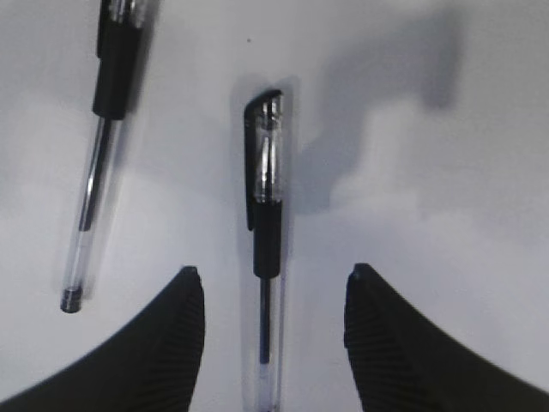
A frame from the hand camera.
1. What's the z-distance of the surface at 345,350 from the camera? Report lengths in inches. Reply in plain English.
The camera is 7.0 inches from the surface at 345,350.
2. Tell me the distance from the viewpoint to the surface at 315,142. Report lengths in inches. Reply in plain English.
That's 5.7 inches.
3. how far away is the surface at 330,291 from the camera in this shot
Report lengths in inches. Reply in plain English.
Maybe 6.6 inches.
4. Range to the surface at 241,338? Report lengths in inches. Reply in plain English.
I'd estimate 7.0 inches.
5. What distance is the surface at 215,345 from the camera at? Report lengths in inches. Reply in plain English.
Somewhere near 7.1 inches.
6. Work out how far the surface at 345,350 is from the surface at 330,291. Report lengths in inches. Reply in plain English.
I'd say 1.2 inches.
7. Please report the distance between the lens and the surface at 462,139. Report lengths in inches. Reply in plain English.
It's roughly 5.6 inches from the lens.
